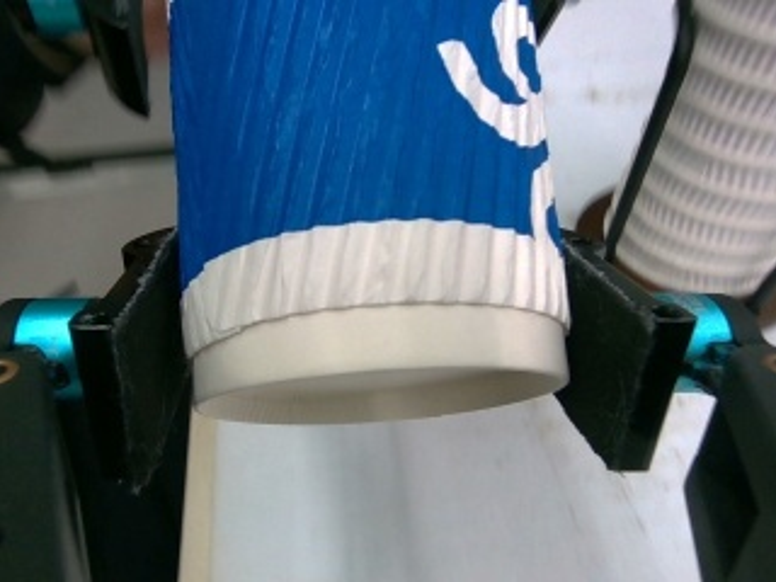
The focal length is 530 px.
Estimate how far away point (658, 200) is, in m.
0.233
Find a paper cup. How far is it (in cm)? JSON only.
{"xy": [377, 306], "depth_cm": 7.1}
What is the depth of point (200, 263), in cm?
8.2
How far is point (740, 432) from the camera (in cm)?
6.3
